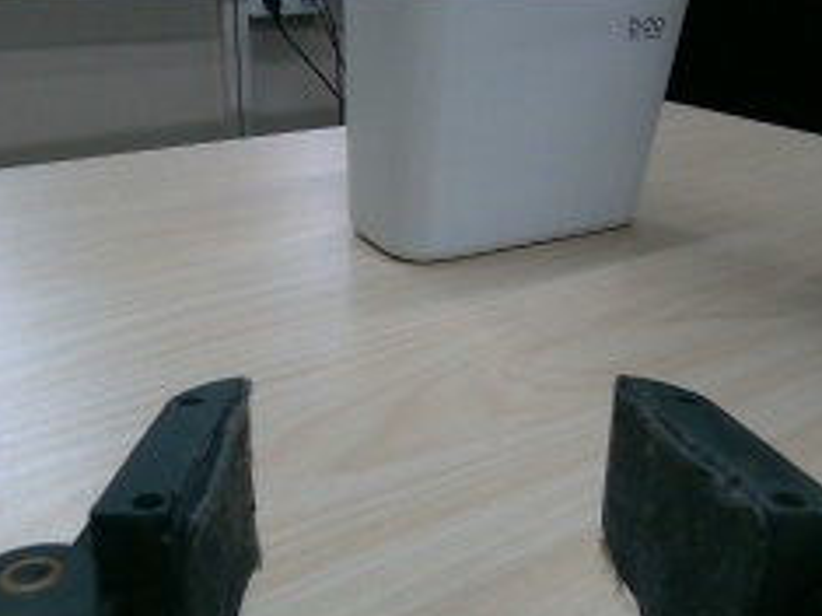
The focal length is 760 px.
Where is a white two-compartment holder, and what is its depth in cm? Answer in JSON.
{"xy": [508, 61], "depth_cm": 29.7}
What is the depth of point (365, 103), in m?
0.32
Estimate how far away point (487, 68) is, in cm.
29.5
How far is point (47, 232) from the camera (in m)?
0.36
